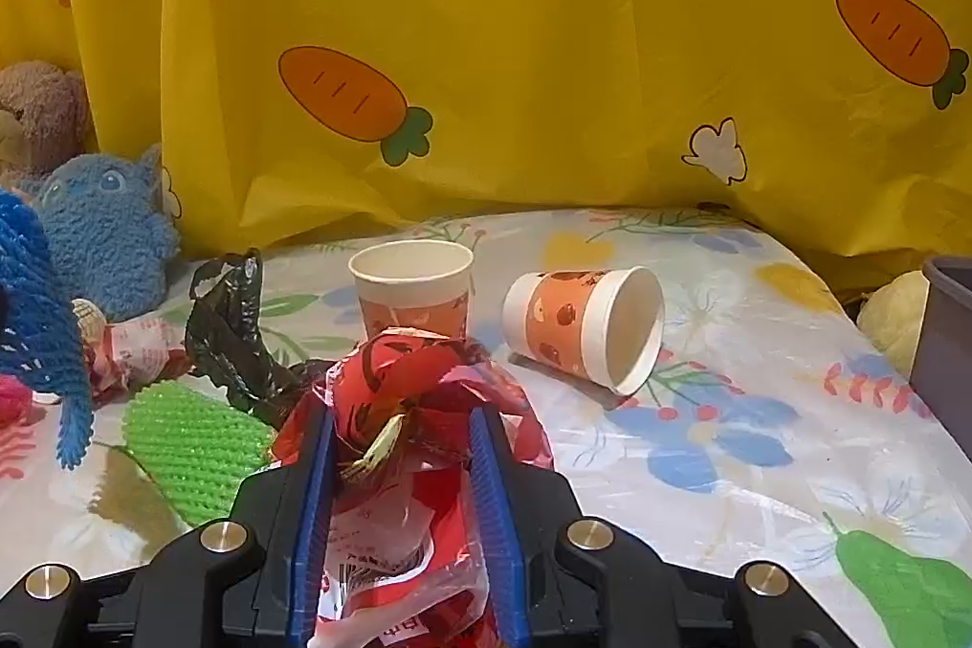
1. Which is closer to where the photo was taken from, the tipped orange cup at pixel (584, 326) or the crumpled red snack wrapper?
the crumpled red snack wrapper
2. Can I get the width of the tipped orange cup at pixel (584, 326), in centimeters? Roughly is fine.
6cm
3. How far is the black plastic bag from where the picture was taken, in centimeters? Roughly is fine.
30cm
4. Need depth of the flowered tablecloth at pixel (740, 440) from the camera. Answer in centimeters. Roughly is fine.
26cm
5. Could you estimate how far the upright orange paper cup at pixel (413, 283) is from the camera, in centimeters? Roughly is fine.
30cm
